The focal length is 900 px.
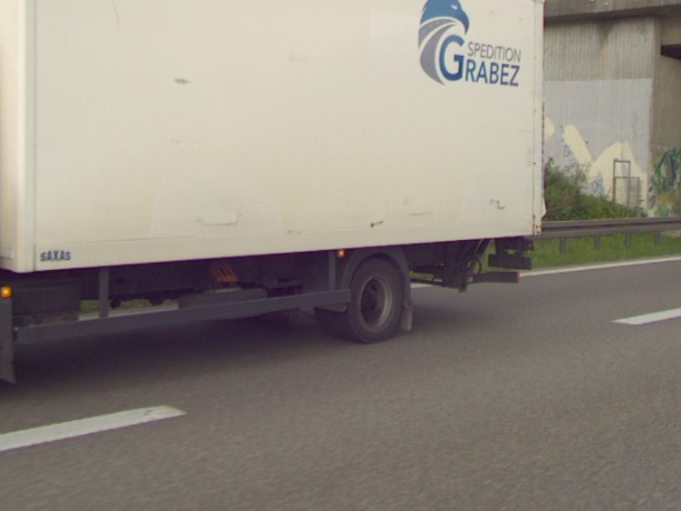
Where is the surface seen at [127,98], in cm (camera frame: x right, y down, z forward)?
(-148, -104, 606)

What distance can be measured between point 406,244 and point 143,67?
10.9 ft

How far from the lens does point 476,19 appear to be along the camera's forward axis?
29.0 ft

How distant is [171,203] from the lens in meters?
6.40

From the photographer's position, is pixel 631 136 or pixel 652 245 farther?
pixel 631 136

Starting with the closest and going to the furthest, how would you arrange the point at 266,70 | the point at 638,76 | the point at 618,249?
the point at 266,70
the point at 618,249
the point at 638,76

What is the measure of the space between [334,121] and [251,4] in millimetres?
1264

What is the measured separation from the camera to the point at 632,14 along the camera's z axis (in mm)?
25134

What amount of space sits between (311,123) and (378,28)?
1167mm

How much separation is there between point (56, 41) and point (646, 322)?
6.69 metres

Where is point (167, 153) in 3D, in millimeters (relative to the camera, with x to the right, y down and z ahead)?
(-1241, -704, 6334)

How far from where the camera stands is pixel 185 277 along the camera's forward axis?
7.53 metres

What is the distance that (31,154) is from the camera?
18.8 ft

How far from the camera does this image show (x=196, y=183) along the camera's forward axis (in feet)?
21.5

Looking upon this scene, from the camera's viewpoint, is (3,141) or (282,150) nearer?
(3,141)

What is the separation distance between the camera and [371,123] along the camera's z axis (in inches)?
310

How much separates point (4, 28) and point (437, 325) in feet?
17.0

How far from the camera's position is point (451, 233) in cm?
880

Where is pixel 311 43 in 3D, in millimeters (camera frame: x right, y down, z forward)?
(-240, -1672, 7282)

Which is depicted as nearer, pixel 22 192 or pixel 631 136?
pixel 22 192

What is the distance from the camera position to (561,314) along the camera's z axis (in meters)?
10.1

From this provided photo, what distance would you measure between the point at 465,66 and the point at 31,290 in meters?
4.76

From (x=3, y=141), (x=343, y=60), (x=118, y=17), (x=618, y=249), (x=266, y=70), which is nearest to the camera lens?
(x=3, y=141)
